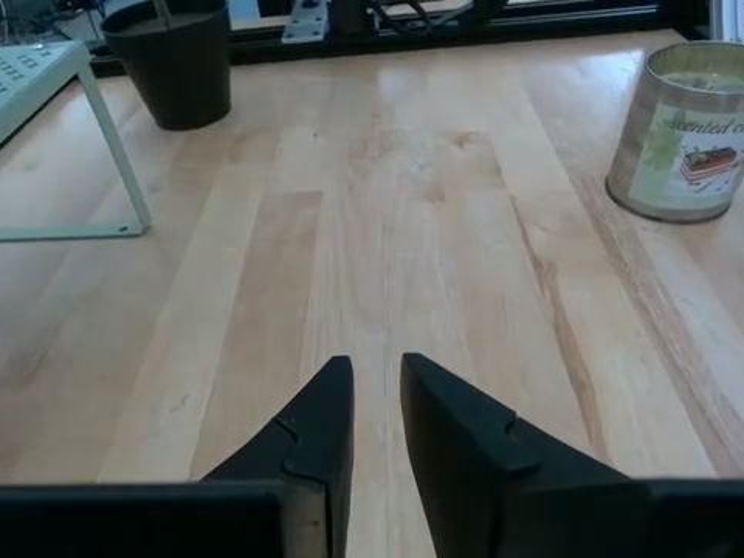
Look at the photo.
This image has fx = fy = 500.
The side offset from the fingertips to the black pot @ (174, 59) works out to fifteen centimetres left.
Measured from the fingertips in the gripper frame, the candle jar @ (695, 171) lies twenty-one centimetres right, two centimetres up and twenty-one centimetres forward.
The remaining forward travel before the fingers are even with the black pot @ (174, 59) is forty centimetres.
